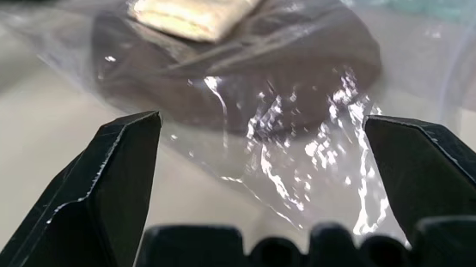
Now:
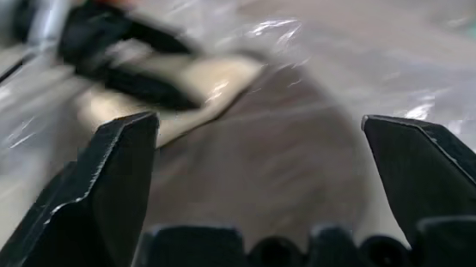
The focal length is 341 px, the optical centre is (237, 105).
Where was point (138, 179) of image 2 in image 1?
on the gripper
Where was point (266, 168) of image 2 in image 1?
hidden
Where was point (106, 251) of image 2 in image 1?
on the gripper
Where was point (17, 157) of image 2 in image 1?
out of view
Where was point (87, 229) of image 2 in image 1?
on the gripper
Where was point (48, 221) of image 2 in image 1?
on the gripper
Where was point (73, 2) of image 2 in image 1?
out of view
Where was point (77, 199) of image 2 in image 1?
on the gripper
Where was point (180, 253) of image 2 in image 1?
on the gripper
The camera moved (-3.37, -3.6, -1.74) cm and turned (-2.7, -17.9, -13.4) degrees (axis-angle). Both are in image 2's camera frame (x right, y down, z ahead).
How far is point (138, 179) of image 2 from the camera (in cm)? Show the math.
Match in image 1: it moves with the camera, so can't triangulate
Estimated depth ≈ 7.9 cm
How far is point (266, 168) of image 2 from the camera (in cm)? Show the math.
Match in image 1: hidden, so can't triangulate
Estimated depth ≈ 23.0 cm
